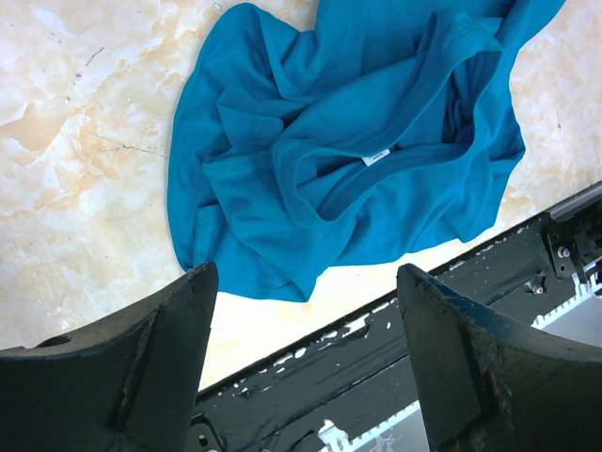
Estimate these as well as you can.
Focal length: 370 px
The distance from the camera to pixel [321, 241] comes out to 29.5 cm.
The distance between the lens and pixel [483, 420] is 7.7 cm.
Pixel [369, 274] has a depth from the camera of 36.1 cm.
Pixel [288, 387] sits 34.4 cm from the camera.
Looking through the camera, pixel [547, 267] is about 43.2 cm away.
